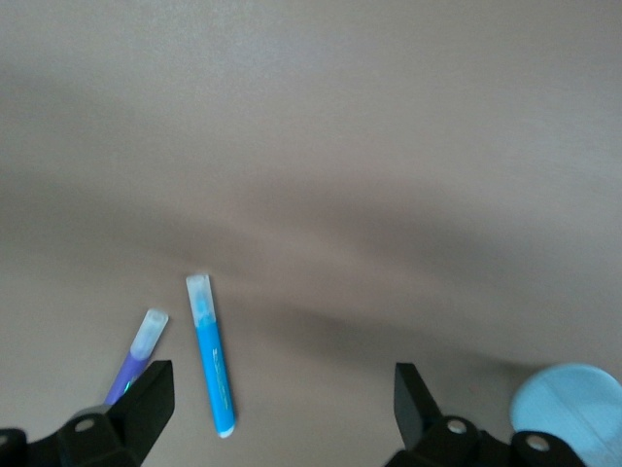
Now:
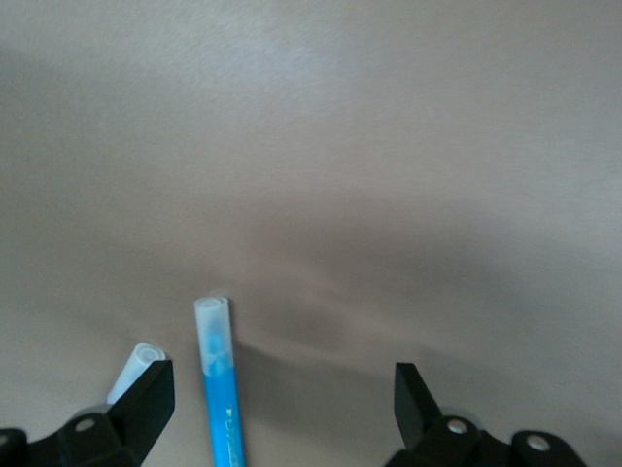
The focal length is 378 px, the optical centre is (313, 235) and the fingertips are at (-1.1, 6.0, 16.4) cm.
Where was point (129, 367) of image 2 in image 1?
[144, 326]
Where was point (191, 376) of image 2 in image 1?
[187, 329]
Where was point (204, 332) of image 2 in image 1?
[193, 298]
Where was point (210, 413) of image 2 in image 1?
[201, 354]
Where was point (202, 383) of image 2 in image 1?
[195, 333]
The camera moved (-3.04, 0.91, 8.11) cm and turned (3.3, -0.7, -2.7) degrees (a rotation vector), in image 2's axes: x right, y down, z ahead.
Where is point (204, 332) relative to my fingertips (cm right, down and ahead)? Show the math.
Match in image 1: (193, 298)
Lens distortion: small
Corrected for the turn = (193, 298) rotated by (-3.3, 0.7, 2.7) degrees = (193, 315)
Shift in y = 315 - 332 = -17 px
Pixels from centre = 315 - 235 = 80 px
Depth = (focal length * move down - pixels from centre * move ahead) / shift = (378 * 0.91 - 80 * 8.11) / (-17) = (343.98 - 648.8) / (-17) = -304.82 / (-17) = 17.9 cm
Right of the camera = (x - centre x) * depth / focal length = (204 - 313) * 17.9 / 378 = -5.2 cm
Down from the camera = (y - centre y) * depth / focal length = (332 - 235) * 17.9 / 378 = 4.6 cm
Offset = (right, down, depth) - fingertips = (-5.2, 4.6, 17.9) - (-1.1, 6.0, 16.4) = (-4.1, -1.4, 1.5) cm
Between the fingers? no
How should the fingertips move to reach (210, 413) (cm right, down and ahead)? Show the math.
Match in image 1: (201, 354)
Lens distortion: small
Corrected for the turn = (201, 354) rotated by (-3.3, 0.7, 2.7) degrees = (198, 372)
Shift in y = 372 - 413 = -41 px
Pixels from centre = 372 - 235 = 137 px
Depth = (focal length * move down - pixels from centre * move ahead) / shift = (378 * 0.91 - 137 * 8.11) / (-41) = (343.98 - 1111.07) / (-41) = -767.09 / (-41) = 18.7 cm
Right of the camera = (x - centre x) * depth / focal length = (210 - 313) * 18.7 / 378 = -5.1 cm
Down from the camera = (y - centre y) * depth / focal length = (413 - 235) * 18.7 / 378 = 8.8 cm
Offset = (right, down, depth) - fingertips = (-5.1, 8.8, 18.7) - (-1.1, 6.0, 16.4) = (-4.0, 2.8, 2.3) cm
Between the fingers? no
